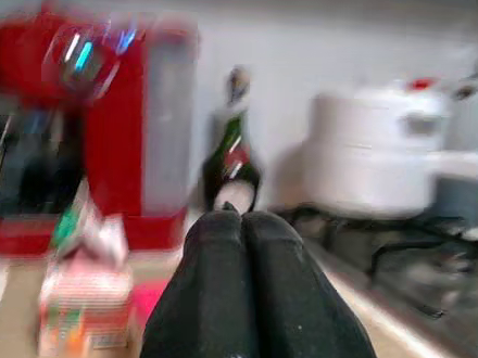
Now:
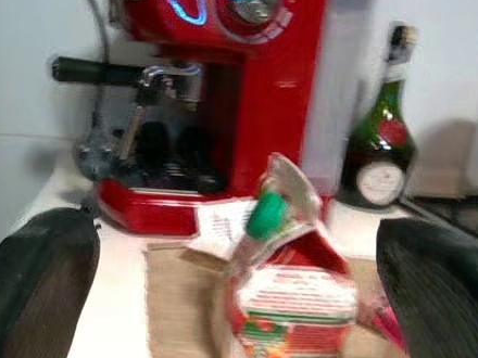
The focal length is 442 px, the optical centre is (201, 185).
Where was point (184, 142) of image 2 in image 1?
[59, 179]
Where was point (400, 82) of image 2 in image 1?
[240, 117]
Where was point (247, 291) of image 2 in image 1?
[48, 286]
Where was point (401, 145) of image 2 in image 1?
[245, 169]
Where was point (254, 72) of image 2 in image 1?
[94, 119]
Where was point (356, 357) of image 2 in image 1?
hidden
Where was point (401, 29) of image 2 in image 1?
[235, 75]
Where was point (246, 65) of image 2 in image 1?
[87, 114]
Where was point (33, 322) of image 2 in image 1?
on the gripper
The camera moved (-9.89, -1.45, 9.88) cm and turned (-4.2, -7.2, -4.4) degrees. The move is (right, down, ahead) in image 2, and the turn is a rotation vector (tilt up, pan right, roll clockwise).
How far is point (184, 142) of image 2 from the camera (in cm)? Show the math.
Match in image 1: (59, 179)
Lens distortion: small
With the camera's turn undone = (59, 179) rotated by (4.2, 7.2, 4.4) degrees = (120, 139)
Disparity in x = 120 − 184 = -64 px
Pixels from centre = 120 − 201 = -81 px
Depth = (focal length × move right − pixels from centre × move ahead) / disparity = (442 × (-9.89) − (-81) × 9.88) / (-64) = (-4371.38 − (-800.28)) / (-64) = -3571.1 / (-64) = 55.8 cm
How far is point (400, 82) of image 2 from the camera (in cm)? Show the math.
Match in image 1: (240, 117)
Lens distortion: small
With the camera's turn undone = (240, 117) rotated by (4.2, 7.2, 4.4) degrees = (304, 87)
Disparity in x = 304 − 400 = -96 px
Pixels from centre = 304 − 201 = 103 px
Depth = (focal length × move right − pixels from centre × move ahead) / disparity = (442 × (-9.89) − 103 × 9.88) / (-96) = (-4371.38 − 1017.64) / (-96) = -5389.02 / (-96) = 56.1 cm
